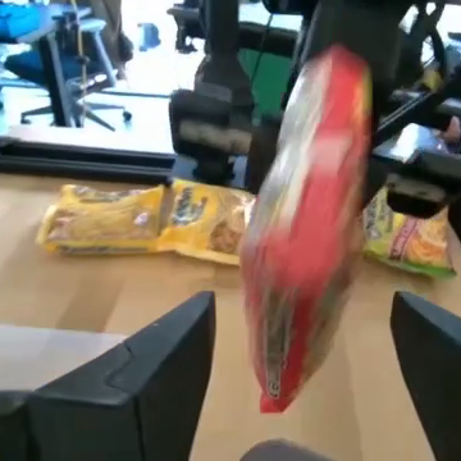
In the left-right direction, the packet at <406, 241> is displaced from the claw by 156 millimeters right.
In the gripper's forward direction, the gap from the tips to the packet at <406, 241> measures 357 millimeters.
